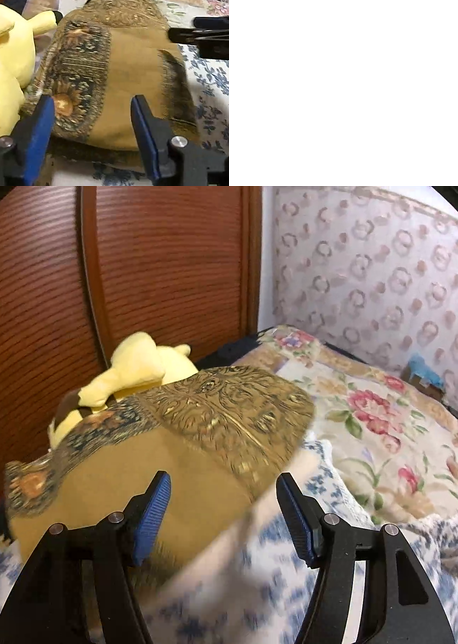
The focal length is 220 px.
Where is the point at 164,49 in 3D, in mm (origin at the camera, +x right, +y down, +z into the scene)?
(63, -53, 262)

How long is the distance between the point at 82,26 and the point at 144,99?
0.18m

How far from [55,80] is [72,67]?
23 millimetres

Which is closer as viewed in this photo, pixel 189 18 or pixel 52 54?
pixel 52 54

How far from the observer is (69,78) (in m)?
0.22

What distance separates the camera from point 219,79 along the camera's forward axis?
338mm

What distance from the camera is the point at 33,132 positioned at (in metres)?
0.09

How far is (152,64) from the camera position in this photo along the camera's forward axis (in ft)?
0.76

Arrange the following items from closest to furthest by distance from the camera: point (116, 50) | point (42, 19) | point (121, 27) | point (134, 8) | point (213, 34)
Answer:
point (213, 34) → point (116, 50) → point (121, 27) → point (134, 8) → point (42, 19)

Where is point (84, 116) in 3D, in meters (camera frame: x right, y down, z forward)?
(-0.027, 0.022, 0.198)

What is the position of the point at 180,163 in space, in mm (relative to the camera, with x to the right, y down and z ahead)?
(25, 27, 76)

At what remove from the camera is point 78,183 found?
188mm

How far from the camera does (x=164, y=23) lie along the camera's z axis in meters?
0.33

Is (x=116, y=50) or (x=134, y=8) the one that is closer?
(x=116, y=50)

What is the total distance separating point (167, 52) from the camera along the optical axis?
0.845 ft

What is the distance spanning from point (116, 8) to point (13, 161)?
296 millimetres

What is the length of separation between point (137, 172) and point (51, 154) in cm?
8.8

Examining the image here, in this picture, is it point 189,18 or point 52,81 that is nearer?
point 52,81

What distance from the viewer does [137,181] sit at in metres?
0.20

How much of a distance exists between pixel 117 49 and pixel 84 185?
0.15 meters

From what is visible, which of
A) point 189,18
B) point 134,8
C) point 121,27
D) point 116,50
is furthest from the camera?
point 189,18

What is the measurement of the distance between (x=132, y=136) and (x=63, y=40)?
0.14m

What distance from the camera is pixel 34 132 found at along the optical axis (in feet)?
0.29
